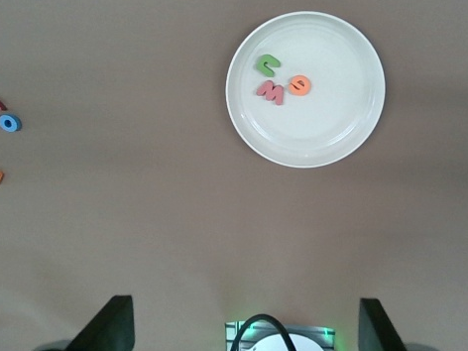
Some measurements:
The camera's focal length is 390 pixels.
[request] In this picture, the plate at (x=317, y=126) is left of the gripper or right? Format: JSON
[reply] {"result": "right"}
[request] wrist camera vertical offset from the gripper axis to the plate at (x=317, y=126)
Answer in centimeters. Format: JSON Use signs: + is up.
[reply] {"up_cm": 7.3}
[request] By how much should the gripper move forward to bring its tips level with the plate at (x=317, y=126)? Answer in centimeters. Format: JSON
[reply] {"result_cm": 36.3}
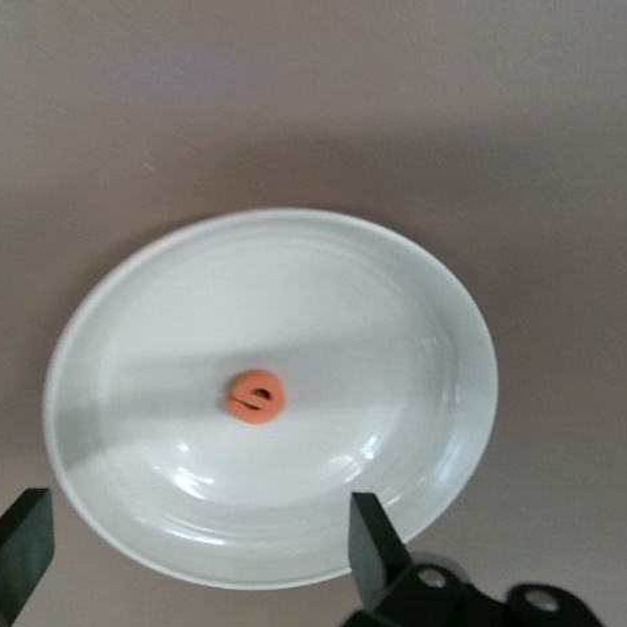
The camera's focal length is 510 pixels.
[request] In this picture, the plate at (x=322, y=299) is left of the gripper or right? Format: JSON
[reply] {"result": "right"}
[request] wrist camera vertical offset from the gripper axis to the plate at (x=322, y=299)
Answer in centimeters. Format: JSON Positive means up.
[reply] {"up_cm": 6.1}
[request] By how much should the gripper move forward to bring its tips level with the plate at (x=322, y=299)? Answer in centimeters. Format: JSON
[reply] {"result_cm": 6.5}
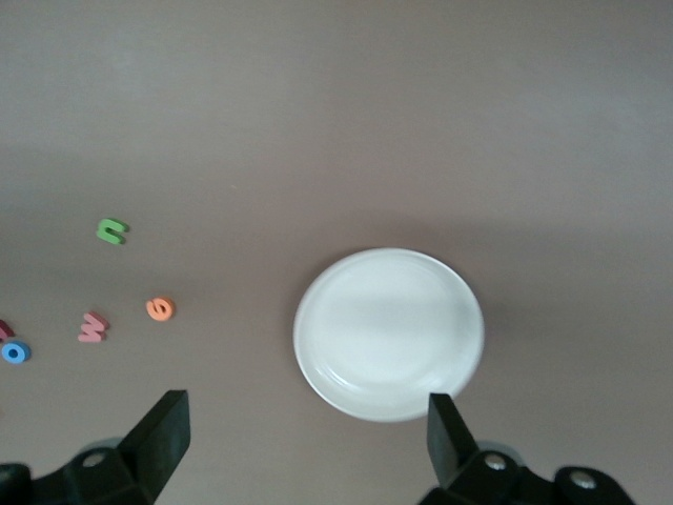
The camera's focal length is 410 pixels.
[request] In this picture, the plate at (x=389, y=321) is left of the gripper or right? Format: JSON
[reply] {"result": "right"}
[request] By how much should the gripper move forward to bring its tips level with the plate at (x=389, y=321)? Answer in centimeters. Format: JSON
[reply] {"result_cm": 27.7}
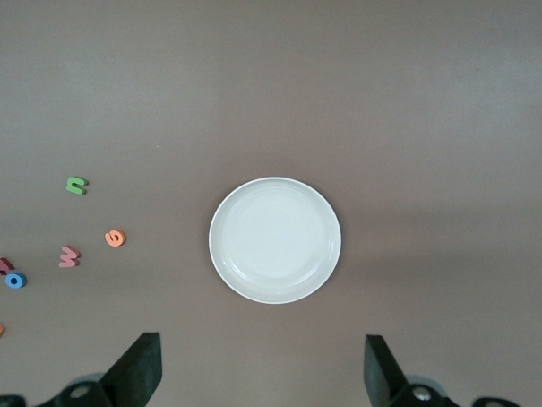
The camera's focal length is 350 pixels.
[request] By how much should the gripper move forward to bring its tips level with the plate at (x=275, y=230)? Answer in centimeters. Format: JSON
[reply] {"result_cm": 37.6}
